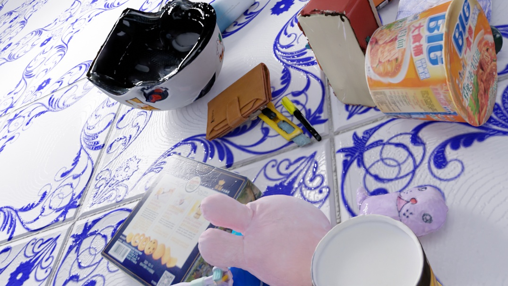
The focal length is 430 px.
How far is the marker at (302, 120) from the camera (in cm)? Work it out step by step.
Opposite edges: (282, 98), (321, 140)
Actual size across the line of sight ≈ 8.8 cm
Size in pixels = √((321 − 282)² + (140 − 98)²) = 57 px
Distance = focal length × actual size ÷ size in pixels = 430 × 8.8 ÷ 57 = 66.4 cm
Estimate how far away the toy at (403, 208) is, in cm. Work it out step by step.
Opposite edges: (359, 212), (448, 210)
Actual size across the line of sight ≈ 9.8 cm
Size in pixels = √((448 − 359)² + (212 − 210)²) = 89 px
Distance = focal length × actual size ÷ size in pixels = 430 × 9.8 ÷ 89 = 47.3 cm
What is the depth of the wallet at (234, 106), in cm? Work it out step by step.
Opposite edges: (206, 129), (270, 81)
Actual size across the line of sight ≈ 13.5 cm
Size in pixels = √((270 − 206)² + (129 − 81)²) = 80 px
Distance = focal length × actual size ÷ size in pixels = 430 × 13.5 ÷ 80 = 72.6 cm
